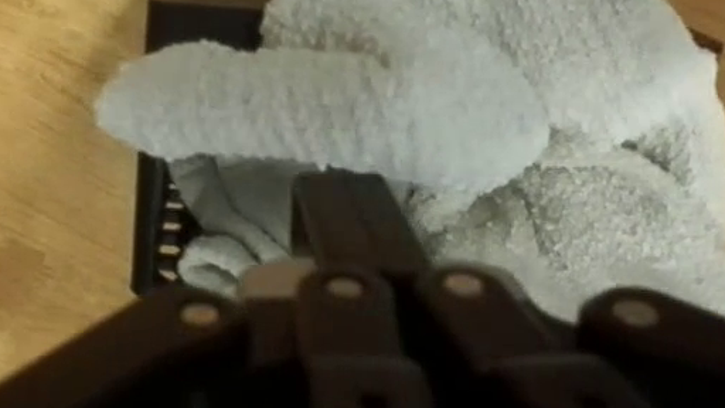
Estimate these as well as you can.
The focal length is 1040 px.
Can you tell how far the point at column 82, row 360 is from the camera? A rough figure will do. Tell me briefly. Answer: Close to 11 centimetres.
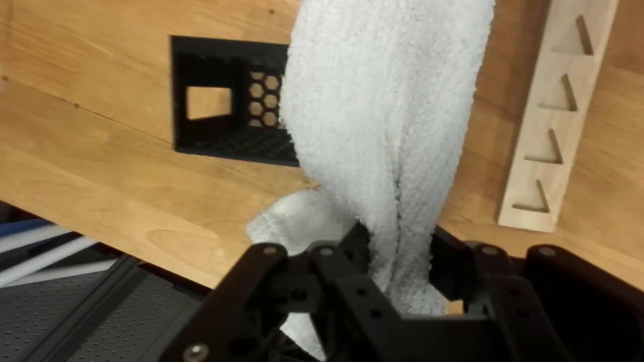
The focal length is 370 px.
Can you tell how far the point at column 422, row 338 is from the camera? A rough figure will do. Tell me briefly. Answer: Close to 8 centimetres.
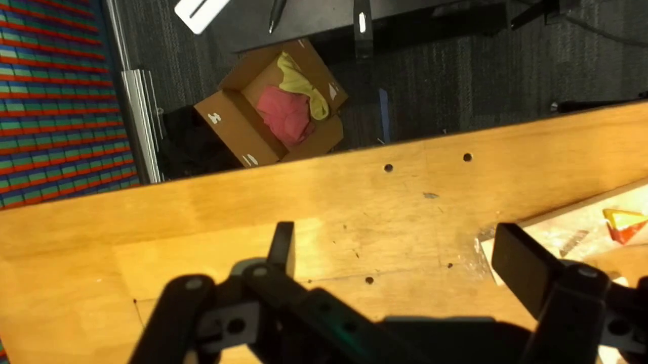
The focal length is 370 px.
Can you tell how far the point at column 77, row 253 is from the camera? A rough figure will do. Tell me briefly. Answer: Close to 47 centimetres.
